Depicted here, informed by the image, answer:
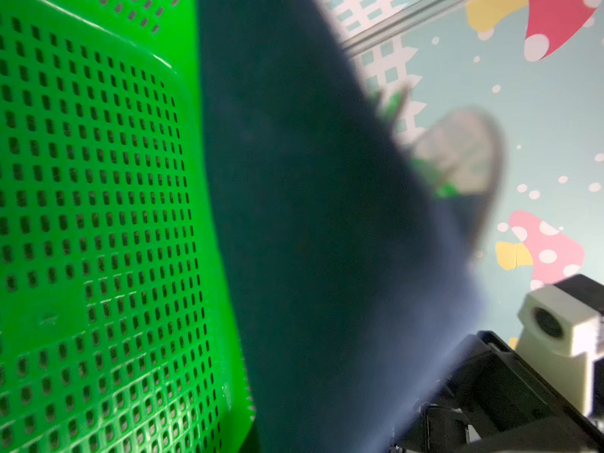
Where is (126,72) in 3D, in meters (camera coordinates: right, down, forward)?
(-0.115, -0.095, 0.166)

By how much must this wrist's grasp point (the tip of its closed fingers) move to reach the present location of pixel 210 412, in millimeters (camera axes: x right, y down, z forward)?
(-68, 79, 95)

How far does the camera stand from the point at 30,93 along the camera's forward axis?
128mm

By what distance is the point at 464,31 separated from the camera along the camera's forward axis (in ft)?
1.77

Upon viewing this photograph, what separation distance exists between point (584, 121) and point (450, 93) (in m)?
0.26

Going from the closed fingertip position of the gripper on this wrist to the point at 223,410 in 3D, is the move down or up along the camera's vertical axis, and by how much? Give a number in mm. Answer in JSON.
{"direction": "down", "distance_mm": 84}

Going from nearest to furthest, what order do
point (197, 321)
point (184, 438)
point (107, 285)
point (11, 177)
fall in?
point (184, 438)
point (11, 177)
point (107, 285)
point (197, 321)

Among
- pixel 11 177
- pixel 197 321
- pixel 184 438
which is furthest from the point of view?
pixel 197 321

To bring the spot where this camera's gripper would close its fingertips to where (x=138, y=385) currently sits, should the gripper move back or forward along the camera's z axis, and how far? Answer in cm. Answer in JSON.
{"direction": "forward", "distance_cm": 5.9}

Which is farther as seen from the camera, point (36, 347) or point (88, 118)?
point (88, 118)

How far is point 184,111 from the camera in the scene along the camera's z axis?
0.658 feet

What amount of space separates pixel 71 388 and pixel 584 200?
0.83m

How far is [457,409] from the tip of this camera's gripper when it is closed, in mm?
49

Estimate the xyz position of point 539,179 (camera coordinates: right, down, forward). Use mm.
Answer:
(532, -98, 549)

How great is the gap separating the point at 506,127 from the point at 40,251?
2.486 feet

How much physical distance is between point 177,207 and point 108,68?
8.9 cm

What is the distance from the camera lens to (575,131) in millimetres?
501

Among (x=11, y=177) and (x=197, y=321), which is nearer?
(x=11, y=177)

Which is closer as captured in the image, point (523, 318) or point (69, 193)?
point (69, 193)

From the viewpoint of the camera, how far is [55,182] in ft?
0.43

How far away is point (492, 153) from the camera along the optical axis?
0.58m

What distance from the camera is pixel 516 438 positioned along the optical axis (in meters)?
0.17

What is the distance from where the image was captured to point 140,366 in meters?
0.16

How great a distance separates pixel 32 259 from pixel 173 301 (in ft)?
0.24

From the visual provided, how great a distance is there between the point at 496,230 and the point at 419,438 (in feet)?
1.78

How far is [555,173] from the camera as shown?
0.53 m

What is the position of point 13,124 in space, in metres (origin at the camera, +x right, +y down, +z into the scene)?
(-0.138, -0.046, 0.123)
